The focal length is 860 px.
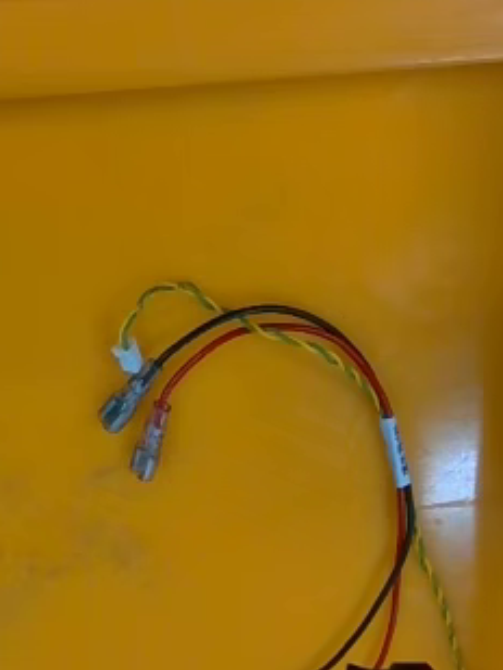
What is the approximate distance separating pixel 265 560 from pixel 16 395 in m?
0.091

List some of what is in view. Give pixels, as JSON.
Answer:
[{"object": "red-and-yellow cable", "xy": [400, 452]}]

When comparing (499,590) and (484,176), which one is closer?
(484,176)

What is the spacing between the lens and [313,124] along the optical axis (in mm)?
202

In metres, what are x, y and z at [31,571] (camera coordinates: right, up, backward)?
(-0.063, -0.068, -0.244)

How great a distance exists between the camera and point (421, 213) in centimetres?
21.8

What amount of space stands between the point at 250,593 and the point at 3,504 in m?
0.080

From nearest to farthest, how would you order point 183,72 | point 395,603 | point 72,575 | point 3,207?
point 183,72, point 3,207, point 72,575, point 395,603

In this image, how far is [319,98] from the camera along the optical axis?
199mm

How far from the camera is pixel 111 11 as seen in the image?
12.2cm

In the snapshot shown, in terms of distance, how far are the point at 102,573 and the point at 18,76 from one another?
0.166 m

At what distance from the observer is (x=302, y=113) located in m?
0.200

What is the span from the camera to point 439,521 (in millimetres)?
263

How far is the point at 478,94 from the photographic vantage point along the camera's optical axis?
0.207 metres

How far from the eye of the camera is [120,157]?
19.6 cm

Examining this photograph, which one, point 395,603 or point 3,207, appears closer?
point 3,207

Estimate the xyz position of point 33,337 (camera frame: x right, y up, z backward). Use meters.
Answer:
(-0.055, -0.001, -0.212)

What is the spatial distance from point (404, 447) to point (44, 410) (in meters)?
0.101
